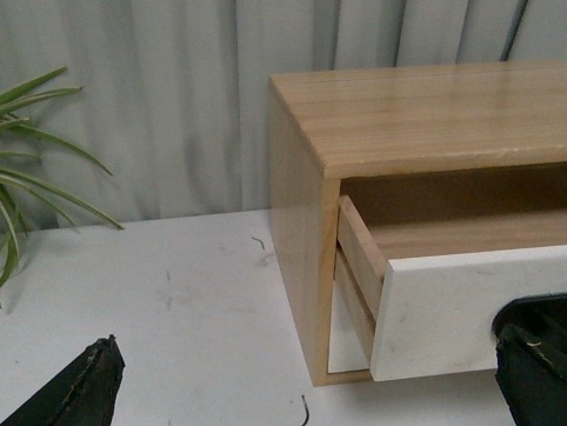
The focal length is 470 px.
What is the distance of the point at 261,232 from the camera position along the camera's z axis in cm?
61.6

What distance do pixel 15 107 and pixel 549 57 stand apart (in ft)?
2.025

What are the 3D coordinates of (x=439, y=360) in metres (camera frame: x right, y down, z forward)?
(0.081, 0.077, 0.248)

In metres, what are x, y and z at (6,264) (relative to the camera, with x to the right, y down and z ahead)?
(-0.313, 0.058, 0.507)

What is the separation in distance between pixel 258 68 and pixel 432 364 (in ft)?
1.291

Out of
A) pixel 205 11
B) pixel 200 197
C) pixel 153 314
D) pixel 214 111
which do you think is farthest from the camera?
pixel 200 197

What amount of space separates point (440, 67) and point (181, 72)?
0.293 metres

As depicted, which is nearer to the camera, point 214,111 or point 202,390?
point 202,390

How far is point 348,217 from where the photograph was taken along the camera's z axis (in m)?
0.295

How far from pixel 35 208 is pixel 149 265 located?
179 millimetres

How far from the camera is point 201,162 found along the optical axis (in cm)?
59.6

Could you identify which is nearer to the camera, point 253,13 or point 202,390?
point 202,390

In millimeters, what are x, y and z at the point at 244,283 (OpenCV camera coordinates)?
(-44, 78, 517)

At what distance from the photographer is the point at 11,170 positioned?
0.520m

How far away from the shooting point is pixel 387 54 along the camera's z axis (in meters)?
0.565

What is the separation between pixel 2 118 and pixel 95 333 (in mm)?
265

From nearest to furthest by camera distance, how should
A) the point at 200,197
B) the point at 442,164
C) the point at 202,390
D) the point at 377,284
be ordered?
the point at 377,284, the point at 442,164, the point at 202,390, the point at 200,197

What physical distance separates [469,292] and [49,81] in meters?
0.482

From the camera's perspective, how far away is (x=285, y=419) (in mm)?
361

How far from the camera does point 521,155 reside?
1.048ft

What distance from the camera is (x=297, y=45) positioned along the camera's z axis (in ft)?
1.761

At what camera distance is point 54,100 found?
20.42 inches

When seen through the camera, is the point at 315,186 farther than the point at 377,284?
Yes
